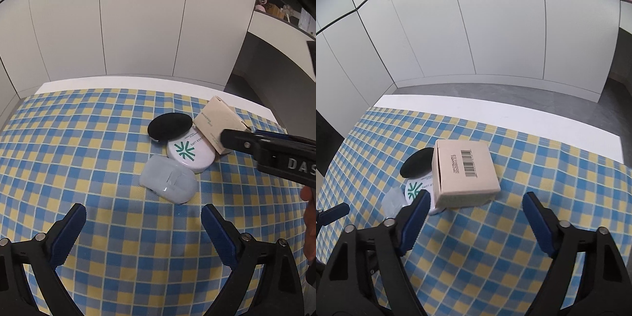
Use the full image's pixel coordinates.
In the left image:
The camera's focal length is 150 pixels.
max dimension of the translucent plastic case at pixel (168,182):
0.06 meters
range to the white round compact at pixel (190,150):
0.15 meters
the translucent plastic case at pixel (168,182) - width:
0.04 meters
